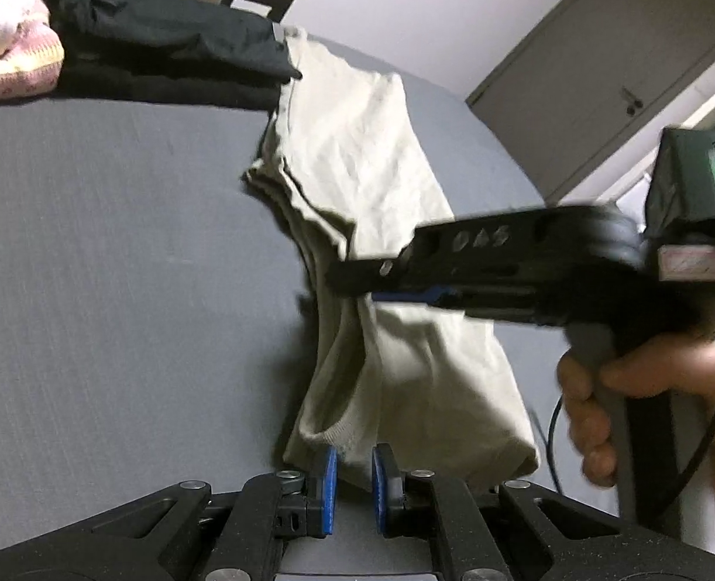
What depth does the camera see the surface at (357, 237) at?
11.2 inches
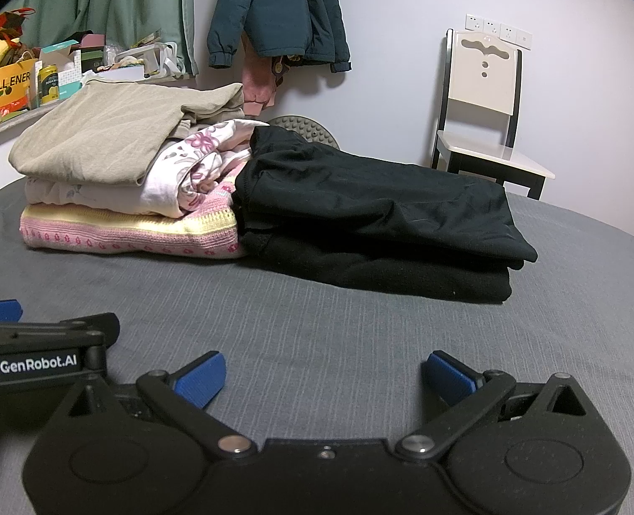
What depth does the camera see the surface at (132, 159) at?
6.6 inches
